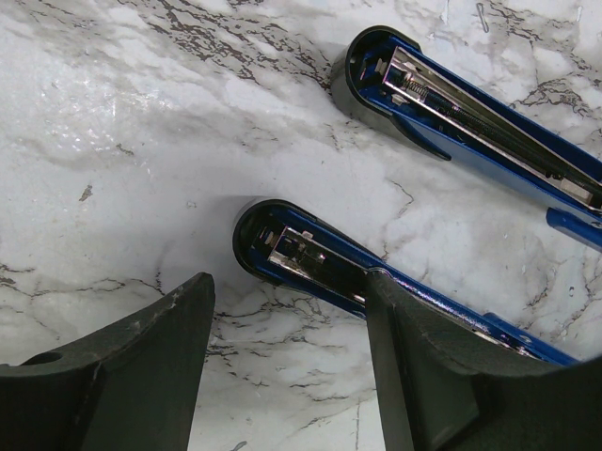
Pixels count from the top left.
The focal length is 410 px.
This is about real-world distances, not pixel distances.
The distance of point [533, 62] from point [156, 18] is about 6 in.
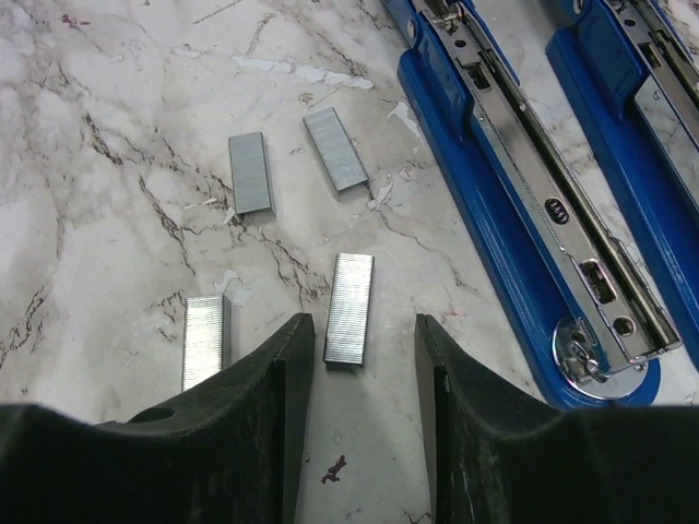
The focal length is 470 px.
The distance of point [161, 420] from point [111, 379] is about 4 in.
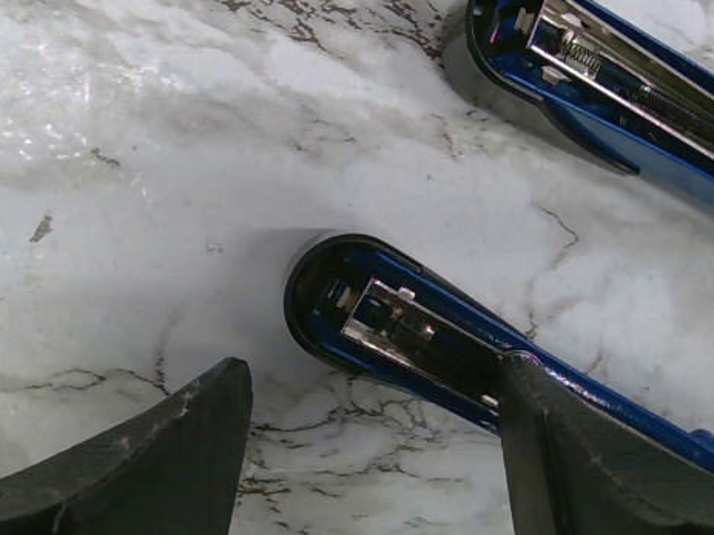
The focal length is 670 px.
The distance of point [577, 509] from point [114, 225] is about 4 in.
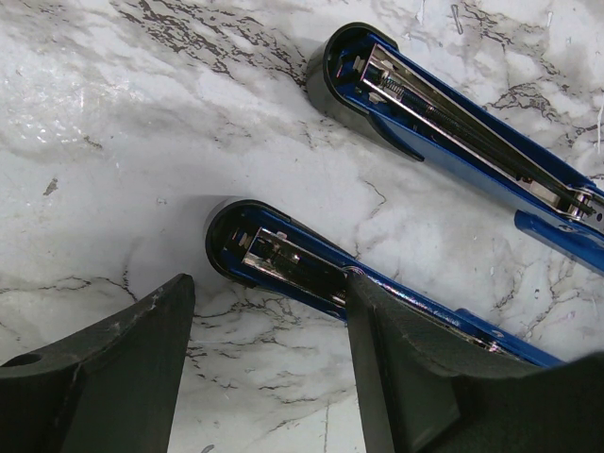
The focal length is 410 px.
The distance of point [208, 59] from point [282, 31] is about 1 in.
